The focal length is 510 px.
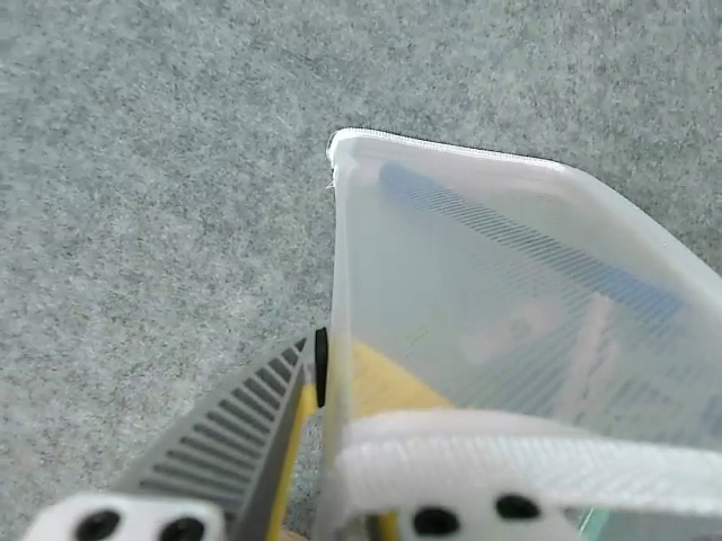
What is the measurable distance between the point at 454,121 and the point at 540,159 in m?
0.051

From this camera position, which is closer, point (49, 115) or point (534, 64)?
point (49, 115)

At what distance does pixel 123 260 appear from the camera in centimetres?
25.4

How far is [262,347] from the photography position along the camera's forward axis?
0.264 meters

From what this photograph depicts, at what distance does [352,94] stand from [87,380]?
0.195 m

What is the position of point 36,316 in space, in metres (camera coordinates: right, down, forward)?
(-0.153, 0.025, 0.252)

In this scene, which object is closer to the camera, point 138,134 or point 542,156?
point 138,134

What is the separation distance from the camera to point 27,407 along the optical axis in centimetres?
25.5

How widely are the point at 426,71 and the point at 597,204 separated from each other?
0.113 meters

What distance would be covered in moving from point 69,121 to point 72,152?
0.015 metres

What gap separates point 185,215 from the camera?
25.5 centimetres

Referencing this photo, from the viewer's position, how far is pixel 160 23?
0.245 meters

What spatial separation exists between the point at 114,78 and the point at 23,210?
7.7 cm

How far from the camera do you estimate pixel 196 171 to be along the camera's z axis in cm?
25.4

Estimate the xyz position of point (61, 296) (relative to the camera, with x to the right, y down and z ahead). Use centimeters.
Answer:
(-14.1, 1.6, 25.2)

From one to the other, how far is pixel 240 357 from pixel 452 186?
0.139 metres

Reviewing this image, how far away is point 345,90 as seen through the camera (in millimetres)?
258

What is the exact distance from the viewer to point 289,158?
0.258m

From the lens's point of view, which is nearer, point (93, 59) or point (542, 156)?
point (93, 59)

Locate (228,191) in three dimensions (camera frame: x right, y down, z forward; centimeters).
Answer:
(-6.0, -3.7, 25.6)

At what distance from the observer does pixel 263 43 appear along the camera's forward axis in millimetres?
251
